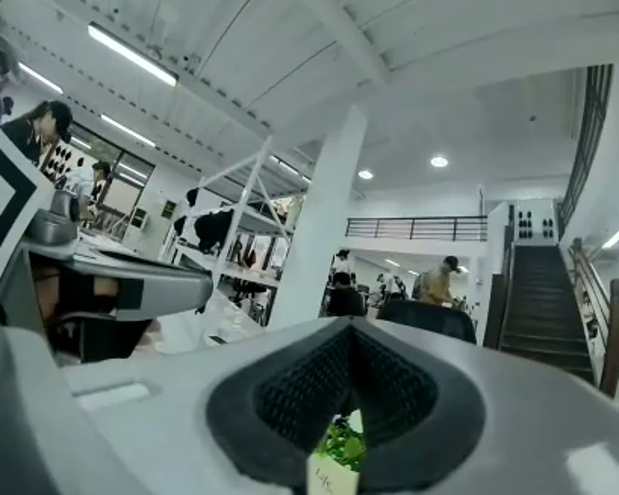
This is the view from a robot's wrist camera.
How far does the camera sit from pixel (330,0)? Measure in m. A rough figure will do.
Pixel (330,0) sits about 1.0 m away.
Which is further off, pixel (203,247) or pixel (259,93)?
Pixel (259,93) is farther.
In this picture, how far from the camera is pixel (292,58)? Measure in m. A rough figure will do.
1.6 m or so.
